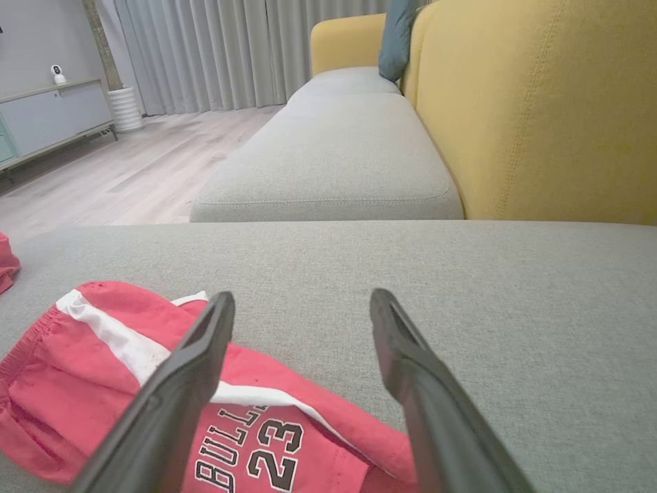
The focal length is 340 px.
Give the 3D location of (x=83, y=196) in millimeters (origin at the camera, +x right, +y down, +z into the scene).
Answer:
(-1351, -280, 1754)

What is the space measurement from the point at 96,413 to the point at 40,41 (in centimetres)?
359.8

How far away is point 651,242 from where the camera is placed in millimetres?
414

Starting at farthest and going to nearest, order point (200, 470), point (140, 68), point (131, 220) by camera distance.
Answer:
point (140, 68)
point (131, 220)
point (200, 470)

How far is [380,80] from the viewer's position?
6.314 feet

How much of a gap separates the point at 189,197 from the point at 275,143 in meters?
0.893

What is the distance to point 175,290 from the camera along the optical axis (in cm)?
35.1

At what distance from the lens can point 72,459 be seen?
7.60 inches

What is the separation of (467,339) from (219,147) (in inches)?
96.76

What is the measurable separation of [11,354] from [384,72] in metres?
2.033

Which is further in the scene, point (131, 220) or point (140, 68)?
point (140, 68)

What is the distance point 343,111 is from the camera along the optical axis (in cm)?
121.0

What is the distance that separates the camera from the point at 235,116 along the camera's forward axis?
134.36 inches

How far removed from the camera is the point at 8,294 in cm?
37.0

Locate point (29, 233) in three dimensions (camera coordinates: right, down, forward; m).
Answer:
(-1.361, -0.067, 1.396)

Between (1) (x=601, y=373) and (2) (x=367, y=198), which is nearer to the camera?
(1) (x=601, y=373)

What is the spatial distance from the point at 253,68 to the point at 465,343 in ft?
13.028

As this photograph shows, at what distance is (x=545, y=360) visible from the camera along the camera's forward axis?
26.0 centimetres

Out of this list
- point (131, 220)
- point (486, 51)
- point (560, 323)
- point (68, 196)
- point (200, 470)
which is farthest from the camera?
point (68, 196)

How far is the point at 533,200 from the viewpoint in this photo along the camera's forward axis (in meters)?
0.563

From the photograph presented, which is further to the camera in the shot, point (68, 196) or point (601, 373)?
point (68, 196)

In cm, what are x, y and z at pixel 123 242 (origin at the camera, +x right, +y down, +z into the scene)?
(-30.7, -0.8, 47.8)

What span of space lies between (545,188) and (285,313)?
466 mm
